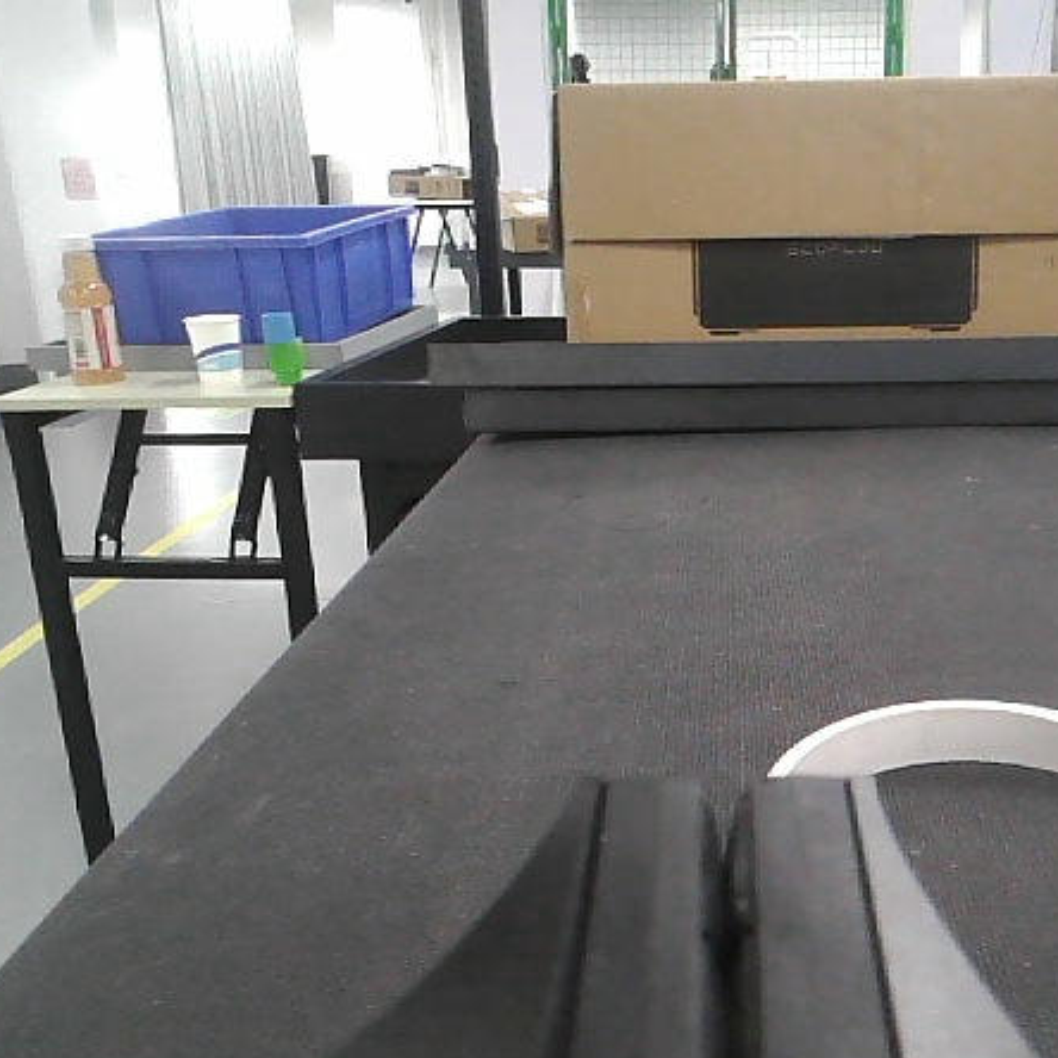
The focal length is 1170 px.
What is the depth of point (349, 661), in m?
0.600
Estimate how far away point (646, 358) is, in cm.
104.7
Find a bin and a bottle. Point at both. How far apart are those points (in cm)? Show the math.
Bin: at (265, 265), depth ~ 169.5 cm
Bottle: at (86, 313), depth ~ 163.8 cm
Offset in the image plane ~ 23.9 cm
Depth offset = 169.5 - 163.8 = 5.7 cm
Straight-line distance = sqrt(offset in the image plane**2 + depth offset**2) = sqrt(23.9**2 + 5.7**2) = 24.6 cm
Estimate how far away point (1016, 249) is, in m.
1.026
